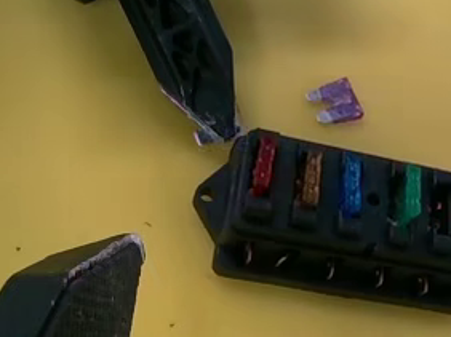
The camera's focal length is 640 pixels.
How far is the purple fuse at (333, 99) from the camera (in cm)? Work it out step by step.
Physical size ≈ 1.6 cm
Endpoints: (325, 84), (344, 121)
Size in the image = √((344 - 325)² + (121 - 84)²) = 42 px
Distance = focal length × physical size / size in the image = 640 × 1.6 / 42 = 24.4 cm
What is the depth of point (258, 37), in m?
0.259
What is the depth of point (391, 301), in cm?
21.5
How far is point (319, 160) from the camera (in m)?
0.205
